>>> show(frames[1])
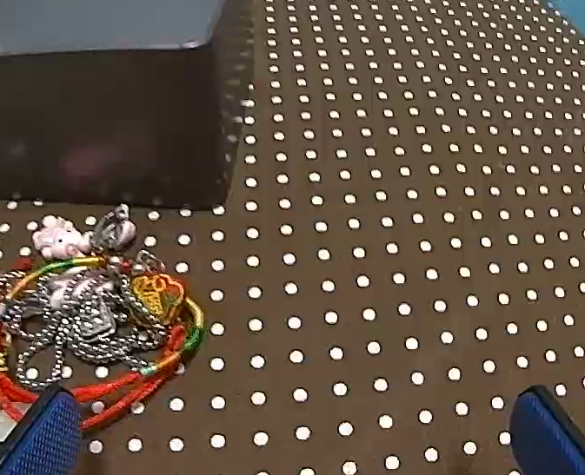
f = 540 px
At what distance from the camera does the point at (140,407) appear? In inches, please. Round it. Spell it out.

six inches

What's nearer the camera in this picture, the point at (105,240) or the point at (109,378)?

the point at (109,378)

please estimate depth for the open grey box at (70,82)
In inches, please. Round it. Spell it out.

six inches

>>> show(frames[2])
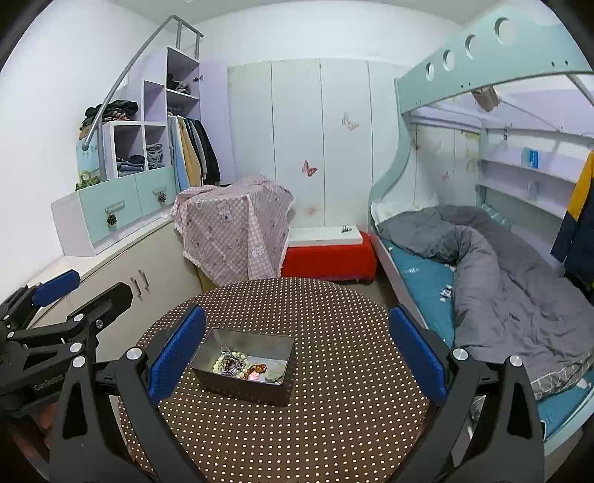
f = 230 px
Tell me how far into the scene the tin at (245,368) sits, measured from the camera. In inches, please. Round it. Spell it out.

fourteen inches

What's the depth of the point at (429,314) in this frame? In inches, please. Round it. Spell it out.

thirty-one inches

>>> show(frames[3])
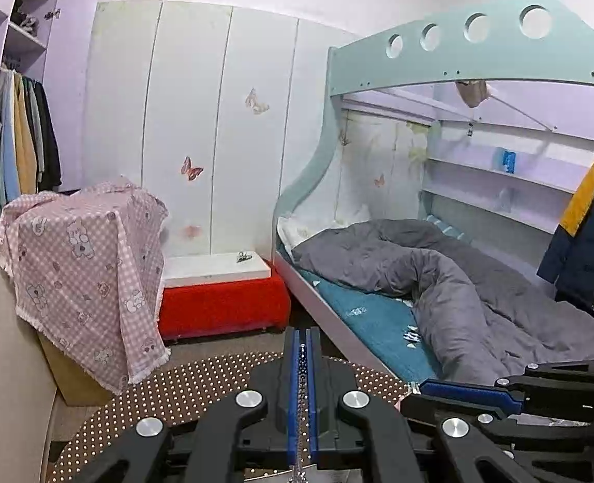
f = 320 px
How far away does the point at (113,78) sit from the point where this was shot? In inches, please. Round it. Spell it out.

fifty inches

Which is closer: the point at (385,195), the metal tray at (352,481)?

the metal tray at (352,481)

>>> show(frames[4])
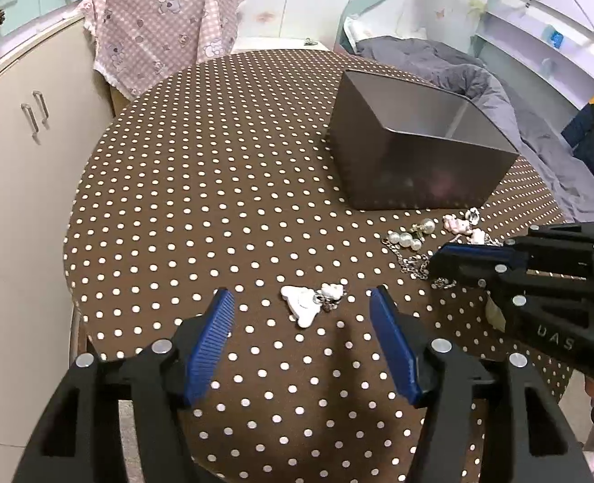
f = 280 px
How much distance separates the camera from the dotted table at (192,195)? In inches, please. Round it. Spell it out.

seven inches

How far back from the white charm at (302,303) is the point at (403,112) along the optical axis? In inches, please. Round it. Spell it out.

three inches

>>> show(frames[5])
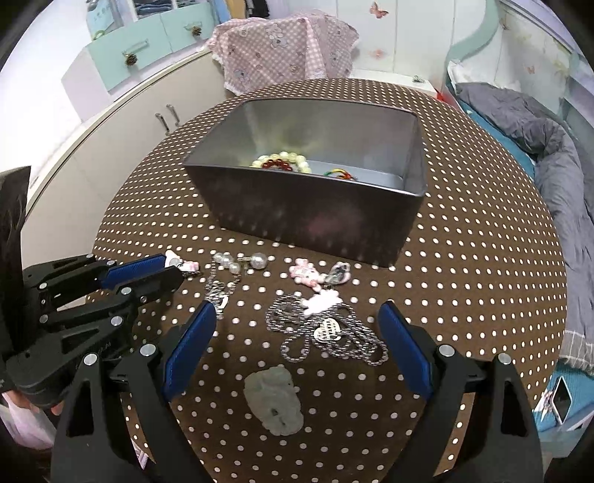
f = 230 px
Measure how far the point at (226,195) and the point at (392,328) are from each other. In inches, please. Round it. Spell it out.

five inches

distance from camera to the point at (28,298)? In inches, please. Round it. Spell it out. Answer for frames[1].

six inches

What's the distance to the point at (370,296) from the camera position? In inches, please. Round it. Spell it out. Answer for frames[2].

sixty-three inches

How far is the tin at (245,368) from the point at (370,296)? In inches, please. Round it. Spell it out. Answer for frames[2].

fifty-six inches

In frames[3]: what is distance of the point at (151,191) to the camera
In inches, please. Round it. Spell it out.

sixty-one inches

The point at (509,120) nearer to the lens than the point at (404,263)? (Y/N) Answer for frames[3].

N

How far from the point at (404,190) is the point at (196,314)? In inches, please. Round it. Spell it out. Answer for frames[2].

seventy-six inches

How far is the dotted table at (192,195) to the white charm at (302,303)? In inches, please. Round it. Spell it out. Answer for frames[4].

four inches

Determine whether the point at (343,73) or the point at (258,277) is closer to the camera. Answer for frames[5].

the point at (258,277)

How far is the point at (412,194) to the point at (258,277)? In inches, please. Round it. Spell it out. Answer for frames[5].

four inches

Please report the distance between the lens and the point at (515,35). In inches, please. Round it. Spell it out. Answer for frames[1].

eleven inches

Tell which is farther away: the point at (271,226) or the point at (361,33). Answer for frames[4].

the point at (361,33)

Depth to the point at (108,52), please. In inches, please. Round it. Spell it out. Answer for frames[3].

forty-eight inches

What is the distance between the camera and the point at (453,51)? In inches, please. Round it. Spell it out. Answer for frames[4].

forty-eight inches

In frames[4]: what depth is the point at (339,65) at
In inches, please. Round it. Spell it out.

fourteen inches

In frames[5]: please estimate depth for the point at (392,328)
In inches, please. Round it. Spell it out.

four inches

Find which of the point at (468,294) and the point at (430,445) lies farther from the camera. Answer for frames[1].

the point at (468,294)

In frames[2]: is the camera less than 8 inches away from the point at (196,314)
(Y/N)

Y

